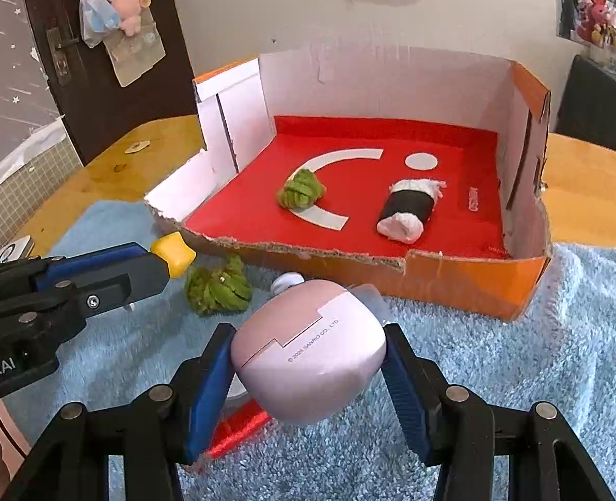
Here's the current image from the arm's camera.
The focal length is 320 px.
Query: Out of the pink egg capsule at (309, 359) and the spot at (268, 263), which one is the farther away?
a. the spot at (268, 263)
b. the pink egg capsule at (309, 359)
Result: a
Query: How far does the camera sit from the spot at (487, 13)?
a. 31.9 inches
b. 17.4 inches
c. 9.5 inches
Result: a
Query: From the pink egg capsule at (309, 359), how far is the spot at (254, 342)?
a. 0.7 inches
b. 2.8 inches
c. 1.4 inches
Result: a
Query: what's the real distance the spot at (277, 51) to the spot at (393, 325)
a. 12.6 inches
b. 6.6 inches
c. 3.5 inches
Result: a
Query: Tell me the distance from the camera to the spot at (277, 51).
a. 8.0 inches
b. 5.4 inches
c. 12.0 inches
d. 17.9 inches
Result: c
